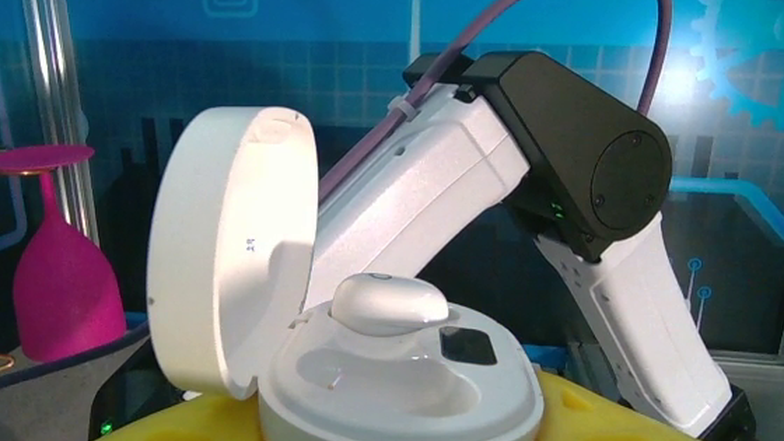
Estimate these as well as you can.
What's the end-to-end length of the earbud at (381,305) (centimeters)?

1.8 cm.

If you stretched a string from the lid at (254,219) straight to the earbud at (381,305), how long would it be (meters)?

0.027 m.

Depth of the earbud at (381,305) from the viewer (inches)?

3.2 in.

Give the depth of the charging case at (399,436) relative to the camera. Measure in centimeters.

6.1 cm.

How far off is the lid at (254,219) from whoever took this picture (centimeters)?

9.1 cm.

